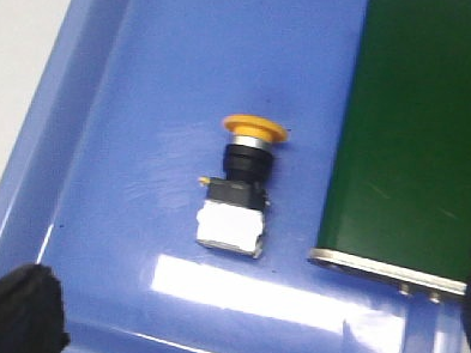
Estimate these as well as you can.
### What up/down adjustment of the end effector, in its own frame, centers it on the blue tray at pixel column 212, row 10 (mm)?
30 up

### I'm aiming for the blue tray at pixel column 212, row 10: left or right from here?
left

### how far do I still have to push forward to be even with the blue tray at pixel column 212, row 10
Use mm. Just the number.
311

